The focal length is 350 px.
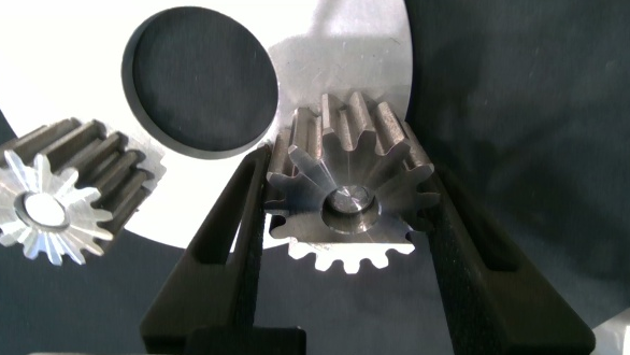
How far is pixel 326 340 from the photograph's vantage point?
7.60 inches

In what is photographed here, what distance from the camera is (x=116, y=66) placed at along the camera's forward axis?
4.44 inches

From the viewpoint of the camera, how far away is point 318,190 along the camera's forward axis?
3.80 inches

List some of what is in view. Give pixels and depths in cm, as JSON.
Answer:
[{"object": "larger gear", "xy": [344, 196], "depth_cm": 10.5}, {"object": "silver plate", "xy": [55, 77], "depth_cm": 11.3}]

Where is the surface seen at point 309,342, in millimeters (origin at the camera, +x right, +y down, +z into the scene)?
(-3, 91, 194)

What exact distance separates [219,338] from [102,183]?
71mm

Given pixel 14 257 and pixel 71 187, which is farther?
pixel 14 257

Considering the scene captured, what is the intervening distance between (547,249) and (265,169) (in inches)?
5.75

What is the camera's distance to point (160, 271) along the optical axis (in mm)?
165

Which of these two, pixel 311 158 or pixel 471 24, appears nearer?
pixel 311 158

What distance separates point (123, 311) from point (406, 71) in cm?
17.6

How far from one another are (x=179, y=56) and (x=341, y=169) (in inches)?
2.79

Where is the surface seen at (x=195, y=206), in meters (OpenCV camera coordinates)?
(-0.048, 0.011, 0.139)

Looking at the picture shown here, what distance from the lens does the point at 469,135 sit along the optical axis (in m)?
0.14

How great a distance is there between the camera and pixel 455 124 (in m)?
0.14

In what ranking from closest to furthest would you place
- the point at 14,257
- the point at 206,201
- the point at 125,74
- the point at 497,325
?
1. the point at 497,325
2. the point at 125,74
3. the point at 206,201
4. the point at 14,257

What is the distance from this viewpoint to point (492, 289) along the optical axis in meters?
0.07

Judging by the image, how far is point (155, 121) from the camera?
0.424 feet
